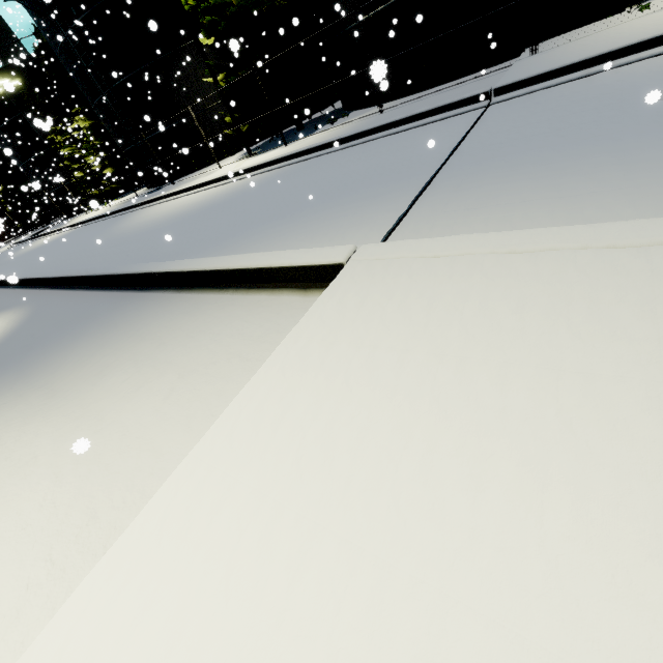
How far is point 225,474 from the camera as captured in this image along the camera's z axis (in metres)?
2.12

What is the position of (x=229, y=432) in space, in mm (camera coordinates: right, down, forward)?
(-734, 727, 2385)

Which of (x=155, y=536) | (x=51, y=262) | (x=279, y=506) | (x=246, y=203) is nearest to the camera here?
(x=279, y=506)

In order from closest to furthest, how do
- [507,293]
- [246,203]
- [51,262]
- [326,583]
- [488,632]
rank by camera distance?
[488,632] < [326,583] < [507,293] < [246,203] < [51,262]

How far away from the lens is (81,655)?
1603mm

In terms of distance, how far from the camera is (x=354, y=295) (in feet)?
10.4

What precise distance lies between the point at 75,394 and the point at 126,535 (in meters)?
3.53

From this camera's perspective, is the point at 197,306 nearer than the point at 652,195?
No

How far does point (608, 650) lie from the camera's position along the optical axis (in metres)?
1.05

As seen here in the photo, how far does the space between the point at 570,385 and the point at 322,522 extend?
1.47 metres

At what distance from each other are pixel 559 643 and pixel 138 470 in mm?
3200

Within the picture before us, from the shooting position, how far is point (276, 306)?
4.61m

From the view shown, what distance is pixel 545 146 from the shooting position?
4.92m

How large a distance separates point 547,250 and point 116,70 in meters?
27.8

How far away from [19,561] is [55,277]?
34.6ft

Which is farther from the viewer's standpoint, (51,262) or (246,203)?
(51,262)

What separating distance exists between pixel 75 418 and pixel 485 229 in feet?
17.6

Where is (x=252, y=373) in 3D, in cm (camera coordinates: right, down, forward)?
(-87, 46, 362)

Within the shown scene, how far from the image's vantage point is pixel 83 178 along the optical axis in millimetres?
31766

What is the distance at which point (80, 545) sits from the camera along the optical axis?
253 centimetres

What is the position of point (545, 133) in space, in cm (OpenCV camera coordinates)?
(345, -320, 535)

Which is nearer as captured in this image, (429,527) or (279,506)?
(429,527)

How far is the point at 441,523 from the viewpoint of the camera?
147 centimetres
